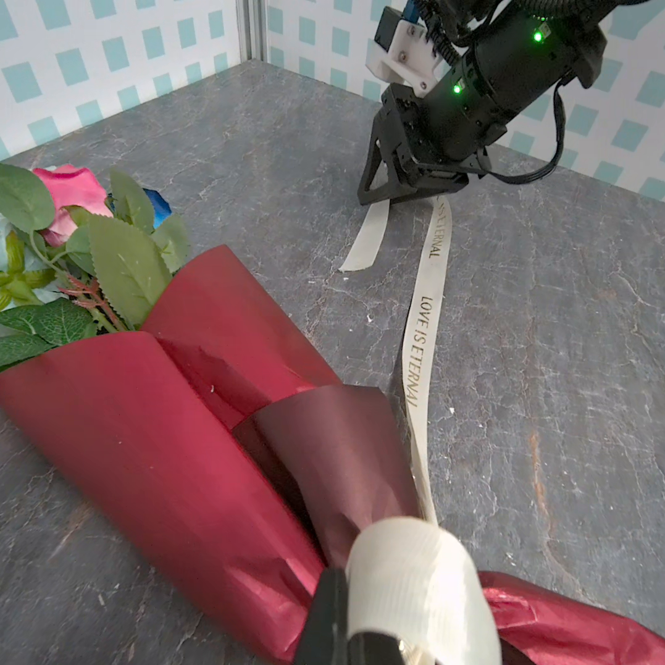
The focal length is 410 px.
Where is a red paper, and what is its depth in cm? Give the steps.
Location: (104, 405)
Edges: (125, 535), (232, 437)
Span in the image = √((232 - 125)² + (535 - 437)²) = 145 px
True span ≈ 6.6 cm
Distance from the camera = focal length · true span / span in the image = 410 · 6.6 / 145 = 18.7 cm
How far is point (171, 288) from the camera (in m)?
0.23
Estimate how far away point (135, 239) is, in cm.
24.2
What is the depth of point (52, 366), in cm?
20.5
